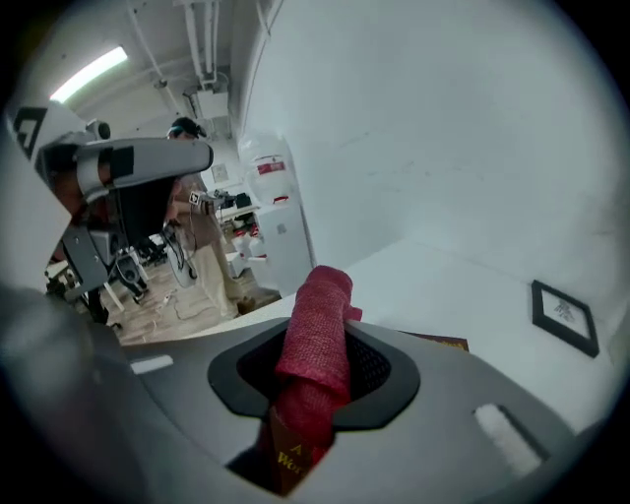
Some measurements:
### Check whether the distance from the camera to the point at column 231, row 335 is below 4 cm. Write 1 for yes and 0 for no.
0

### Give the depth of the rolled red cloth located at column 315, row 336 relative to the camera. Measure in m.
Approximately 0.071 m.

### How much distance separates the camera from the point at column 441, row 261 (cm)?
About 25.9 cm.

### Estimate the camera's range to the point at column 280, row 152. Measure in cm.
81.5 cm.

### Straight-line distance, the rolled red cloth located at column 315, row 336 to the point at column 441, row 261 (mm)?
Close to 325 mm.

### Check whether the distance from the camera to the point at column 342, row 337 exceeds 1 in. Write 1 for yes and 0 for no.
1

